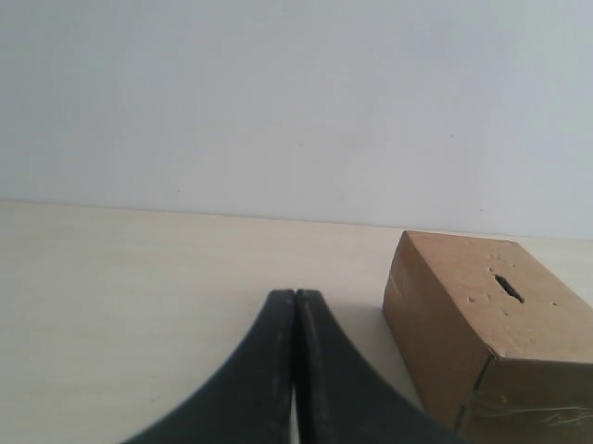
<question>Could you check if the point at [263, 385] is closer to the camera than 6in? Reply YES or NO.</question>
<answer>YES.</answer>
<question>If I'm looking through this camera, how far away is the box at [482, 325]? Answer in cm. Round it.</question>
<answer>34</answer>
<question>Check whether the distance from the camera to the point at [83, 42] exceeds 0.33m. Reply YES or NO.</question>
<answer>YES.</answer>
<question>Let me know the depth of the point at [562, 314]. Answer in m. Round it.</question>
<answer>0.38</answer>
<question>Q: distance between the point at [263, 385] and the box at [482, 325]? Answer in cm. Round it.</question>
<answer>31</answer>
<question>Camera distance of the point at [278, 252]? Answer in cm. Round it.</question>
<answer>62</answer>
